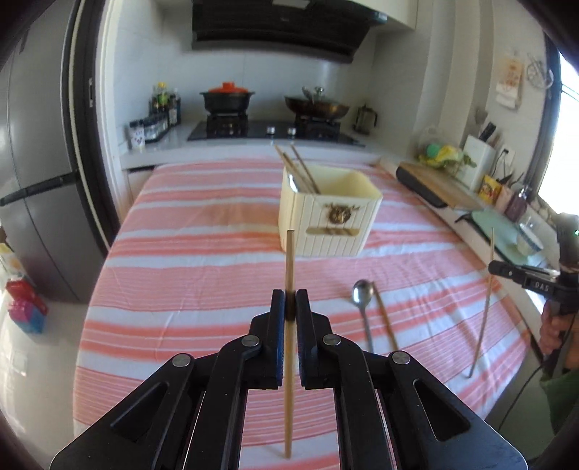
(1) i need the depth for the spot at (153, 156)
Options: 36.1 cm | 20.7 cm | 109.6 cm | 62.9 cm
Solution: 62.9 cm
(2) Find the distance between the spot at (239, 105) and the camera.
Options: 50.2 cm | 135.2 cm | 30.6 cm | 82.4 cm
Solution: 82.4 cm
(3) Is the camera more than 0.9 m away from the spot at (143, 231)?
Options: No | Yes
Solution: No
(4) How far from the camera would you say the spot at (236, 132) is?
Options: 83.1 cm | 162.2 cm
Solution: 83.1 cm
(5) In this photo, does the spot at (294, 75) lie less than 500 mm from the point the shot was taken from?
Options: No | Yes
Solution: No
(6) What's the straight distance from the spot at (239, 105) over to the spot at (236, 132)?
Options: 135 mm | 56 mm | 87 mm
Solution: 135 mm
